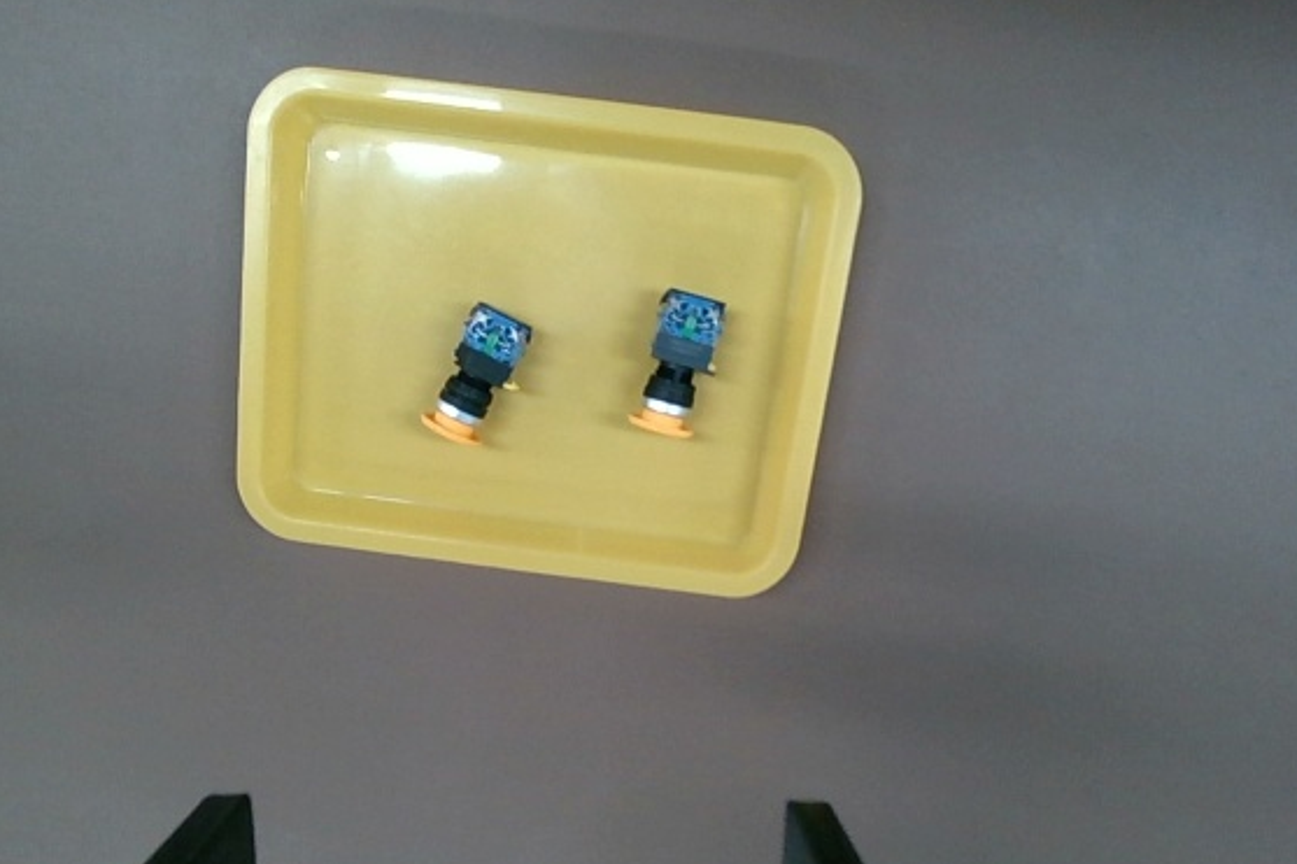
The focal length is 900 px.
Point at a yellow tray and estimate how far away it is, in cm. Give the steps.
Location: (408, 199)
Endpoints: (242, 295), (829, 369)
Span in pixels = sqrt((829 - 242)^2 + (369 - 295)^2) = 592 px
Actual span ≈ 33.5 cm
Depth = focal length * actual span / span in pixels = 900 * 33.5 / 592 = 50.9 cm
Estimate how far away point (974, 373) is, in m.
0.526
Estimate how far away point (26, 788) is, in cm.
62.1
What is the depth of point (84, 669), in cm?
59.8
